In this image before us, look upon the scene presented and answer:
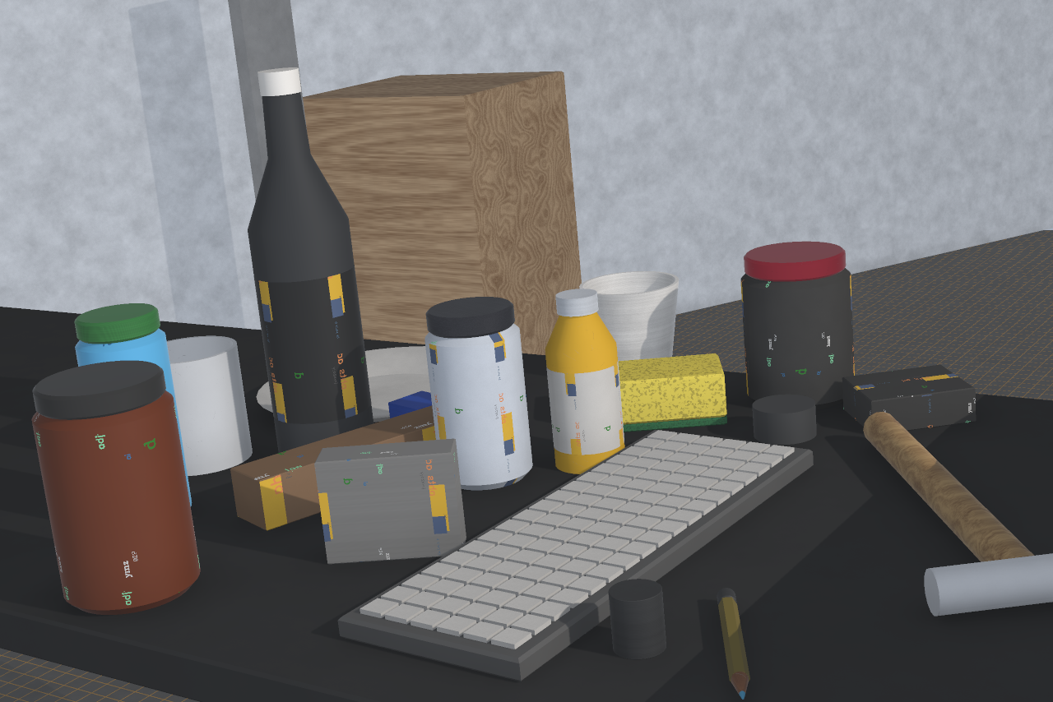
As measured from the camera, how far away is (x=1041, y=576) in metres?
0.885

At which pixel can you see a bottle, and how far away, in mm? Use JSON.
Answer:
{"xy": [583, 385], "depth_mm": 1150}

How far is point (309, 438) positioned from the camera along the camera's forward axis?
3.993 feet

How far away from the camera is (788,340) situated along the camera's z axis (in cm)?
124.3

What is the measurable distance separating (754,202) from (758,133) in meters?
0.207

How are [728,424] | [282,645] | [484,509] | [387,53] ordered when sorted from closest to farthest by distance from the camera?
[282,645], [484,509], [728,424], [387,53]

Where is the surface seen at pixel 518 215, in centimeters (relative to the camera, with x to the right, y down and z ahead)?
(-1.8, -31.1, 369.9)

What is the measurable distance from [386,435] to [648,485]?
0.684 ft

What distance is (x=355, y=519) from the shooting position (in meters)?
1.038

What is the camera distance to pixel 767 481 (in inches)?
42.71

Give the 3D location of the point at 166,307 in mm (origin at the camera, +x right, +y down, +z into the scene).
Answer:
(-910, -109, 4069)

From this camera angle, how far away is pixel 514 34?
4.376 m

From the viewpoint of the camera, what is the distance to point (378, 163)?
366.8cm

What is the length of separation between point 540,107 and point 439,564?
284.1 centimetres

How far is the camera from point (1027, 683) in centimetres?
81.3

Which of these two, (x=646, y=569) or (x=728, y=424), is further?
(x=728, y=424)

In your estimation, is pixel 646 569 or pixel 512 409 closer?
pixel 646 569

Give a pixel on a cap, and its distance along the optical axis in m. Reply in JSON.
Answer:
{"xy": [784, 419], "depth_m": 1.184}

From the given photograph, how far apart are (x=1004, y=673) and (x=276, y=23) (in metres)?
2.823
